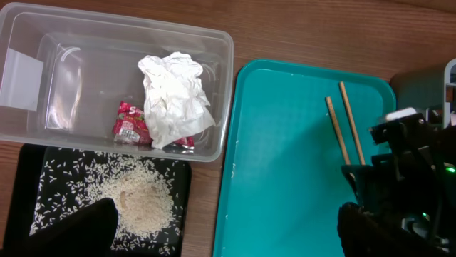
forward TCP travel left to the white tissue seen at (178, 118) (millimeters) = 274
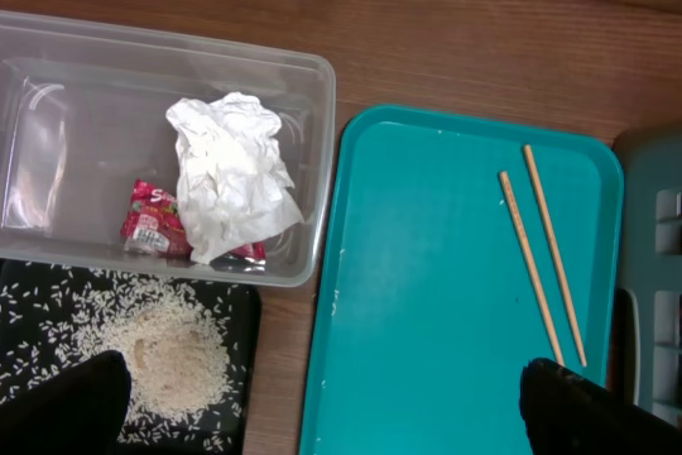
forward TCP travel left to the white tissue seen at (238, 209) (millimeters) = 274
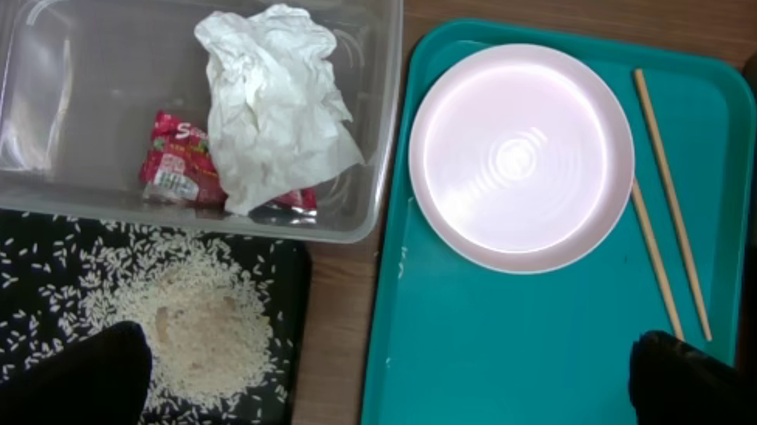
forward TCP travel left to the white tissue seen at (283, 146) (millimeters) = 274
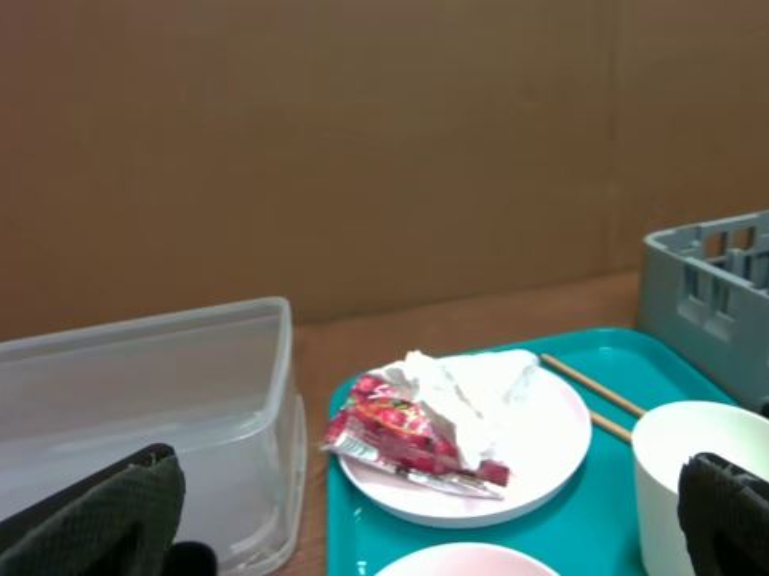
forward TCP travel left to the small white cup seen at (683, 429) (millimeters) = 140
